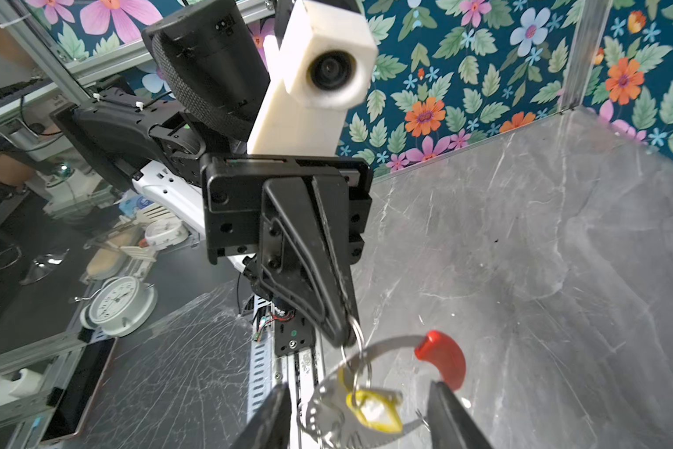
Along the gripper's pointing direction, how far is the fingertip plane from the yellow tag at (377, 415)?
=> 0.5 in
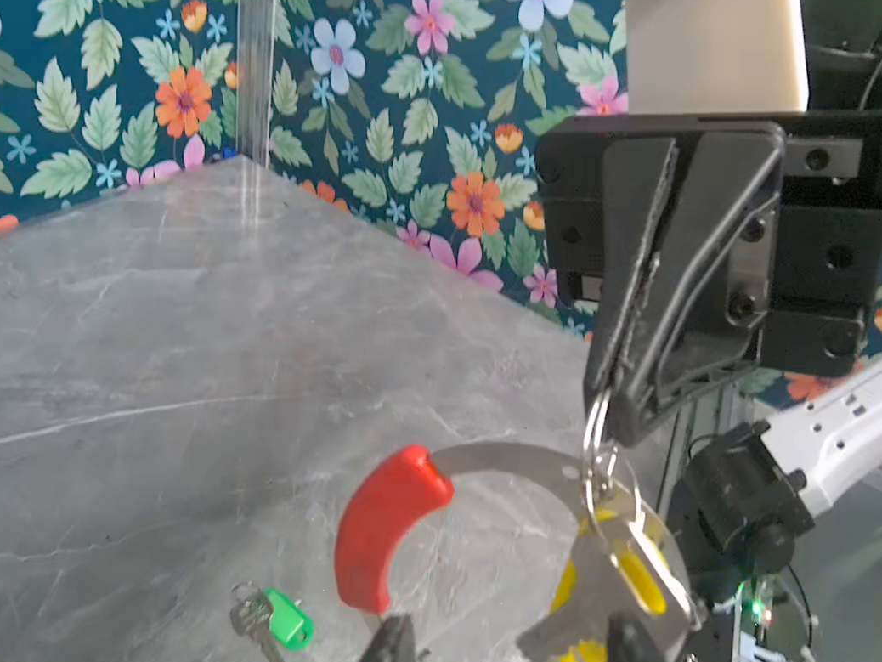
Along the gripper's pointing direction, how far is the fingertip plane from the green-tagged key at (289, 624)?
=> 7.9 in
